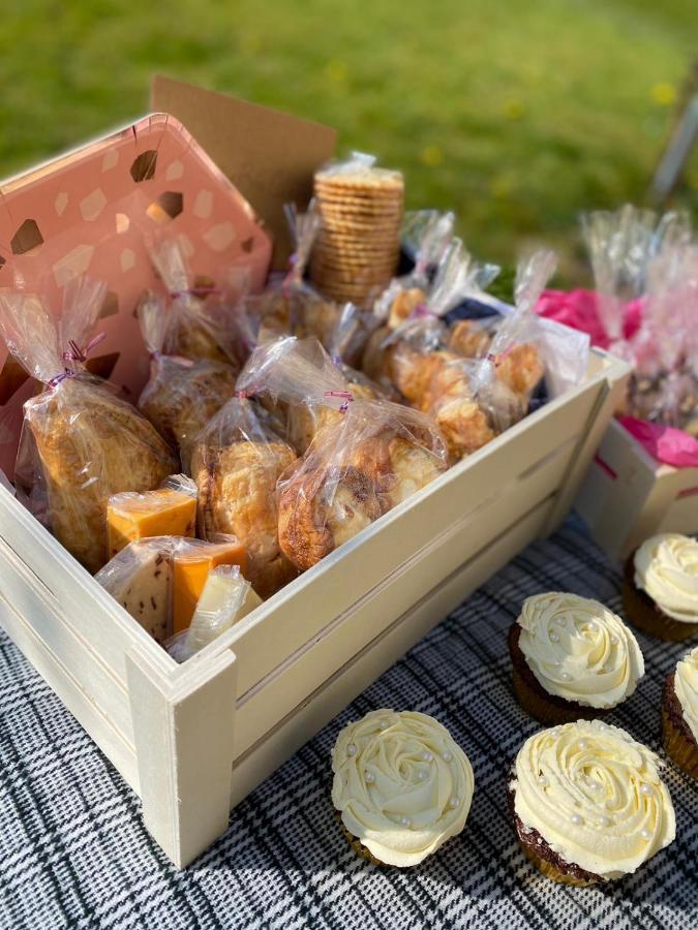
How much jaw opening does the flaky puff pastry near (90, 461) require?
3.4 in
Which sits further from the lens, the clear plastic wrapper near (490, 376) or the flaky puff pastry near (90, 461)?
The clear plastic wrapper
